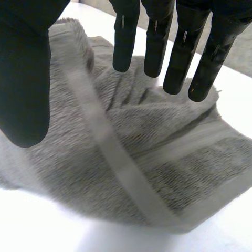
Question: Can you see whether the spot at pixel (225, 231) or the spot at pixel (237, 83) is farther from the camera?
Answer: The spot at pixel (237, 83) is the farther one.

Question: At what distance from the camera does the spot at pixel (73, 239) appear?
Answer: 21.2 centimeters from the camera.

Question: Please tell me the depth of the spot at pixel (230, 70) as seen from the camera.
Answer: Looks like 61.3 centimeters.

Question: I'm wondering how far the spot at pixel (29, 206) is from the spot at pixel (237, 83).
Answer: It's about 53.3 centimeters.

